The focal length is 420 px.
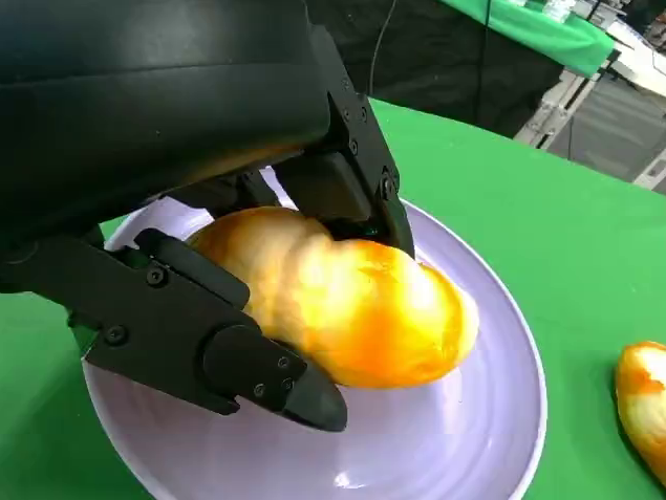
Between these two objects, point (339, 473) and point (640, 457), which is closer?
point (339, 473)

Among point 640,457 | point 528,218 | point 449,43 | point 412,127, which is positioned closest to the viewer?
point 640,457

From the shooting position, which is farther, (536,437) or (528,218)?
(528,218)

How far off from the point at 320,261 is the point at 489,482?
109 millimetres

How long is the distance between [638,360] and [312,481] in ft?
0.605

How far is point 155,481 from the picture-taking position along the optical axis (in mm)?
115

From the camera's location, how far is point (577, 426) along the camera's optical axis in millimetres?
204

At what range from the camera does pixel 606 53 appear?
0.791 meters

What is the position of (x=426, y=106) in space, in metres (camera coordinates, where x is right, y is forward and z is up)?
(0.201, 0.889, 0.311)

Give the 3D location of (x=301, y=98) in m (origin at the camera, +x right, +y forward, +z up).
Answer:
(-0.006, 0.080, 0.030)

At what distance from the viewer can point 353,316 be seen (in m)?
0.118

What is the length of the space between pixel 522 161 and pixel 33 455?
0.461 m

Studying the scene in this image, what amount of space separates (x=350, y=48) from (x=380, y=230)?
0.794 metres

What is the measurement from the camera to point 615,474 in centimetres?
19.0

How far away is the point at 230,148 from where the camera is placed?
2.74 inches

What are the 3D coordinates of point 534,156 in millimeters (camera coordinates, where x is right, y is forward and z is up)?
(228, 463, 106)

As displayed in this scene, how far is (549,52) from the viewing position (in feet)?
2.618

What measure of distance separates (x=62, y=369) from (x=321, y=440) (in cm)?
10.0

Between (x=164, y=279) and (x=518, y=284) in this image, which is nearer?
(x=164, y=279)

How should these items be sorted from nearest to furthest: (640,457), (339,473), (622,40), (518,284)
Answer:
(339,473)
(640,457)
(518,284)
(622,40)

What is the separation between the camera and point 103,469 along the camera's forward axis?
0.134 m

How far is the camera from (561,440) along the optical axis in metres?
0.195

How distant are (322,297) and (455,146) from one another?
345mm
